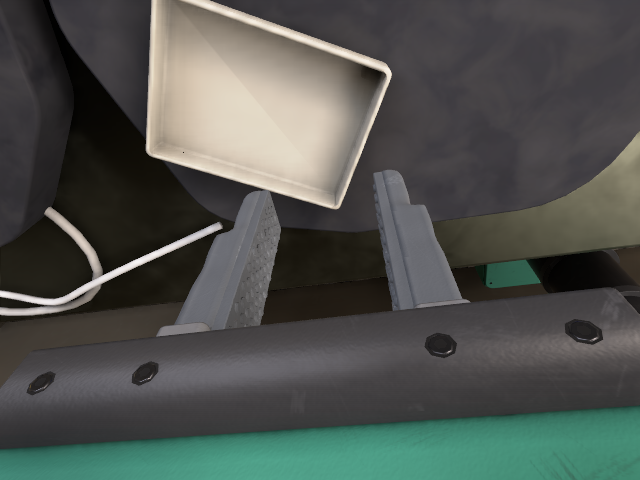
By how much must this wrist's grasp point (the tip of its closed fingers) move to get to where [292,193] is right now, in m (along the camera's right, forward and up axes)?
(-0.027, 0.193, 0.028)

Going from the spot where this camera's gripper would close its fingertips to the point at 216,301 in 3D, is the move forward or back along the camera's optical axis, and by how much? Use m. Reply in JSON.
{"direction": "back", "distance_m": 0.055}

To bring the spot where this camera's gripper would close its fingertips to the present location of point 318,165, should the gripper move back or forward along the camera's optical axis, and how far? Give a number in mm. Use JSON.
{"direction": "forward", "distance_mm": 198}

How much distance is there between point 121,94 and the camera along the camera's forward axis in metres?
0.32

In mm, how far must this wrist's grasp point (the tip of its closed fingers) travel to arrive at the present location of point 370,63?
176

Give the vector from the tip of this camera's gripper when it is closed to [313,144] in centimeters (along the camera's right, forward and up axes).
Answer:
(-0.8, 18.6, 7.2)

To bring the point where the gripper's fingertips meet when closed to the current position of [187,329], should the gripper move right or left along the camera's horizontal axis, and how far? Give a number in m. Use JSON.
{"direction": "left", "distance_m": 0.032}

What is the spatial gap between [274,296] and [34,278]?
102.5cm

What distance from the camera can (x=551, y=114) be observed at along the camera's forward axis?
319mm

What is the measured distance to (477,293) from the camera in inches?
52.51

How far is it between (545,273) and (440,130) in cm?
69.6

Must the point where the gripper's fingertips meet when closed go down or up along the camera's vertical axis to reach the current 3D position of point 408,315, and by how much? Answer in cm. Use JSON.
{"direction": "down", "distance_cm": 2.8}

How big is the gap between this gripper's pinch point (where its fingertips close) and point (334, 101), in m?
0.19

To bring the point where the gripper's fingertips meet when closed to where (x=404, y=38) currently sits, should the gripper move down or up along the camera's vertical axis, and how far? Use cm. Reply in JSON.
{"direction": "up", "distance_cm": 14.2}

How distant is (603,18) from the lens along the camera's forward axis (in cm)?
27.8

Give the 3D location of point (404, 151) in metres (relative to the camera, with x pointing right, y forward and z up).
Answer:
(0.078, 0.343, 0.082)

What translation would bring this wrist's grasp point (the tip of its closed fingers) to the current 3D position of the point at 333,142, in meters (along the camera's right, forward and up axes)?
(0.010, 0.185, 0.073)

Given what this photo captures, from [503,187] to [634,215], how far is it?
22.5cm

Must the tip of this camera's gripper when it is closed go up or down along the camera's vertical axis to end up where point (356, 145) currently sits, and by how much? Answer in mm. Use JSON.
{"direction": "up", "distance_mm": 69}

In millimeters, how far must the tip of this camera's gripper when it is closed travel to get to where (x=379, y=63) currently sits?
185
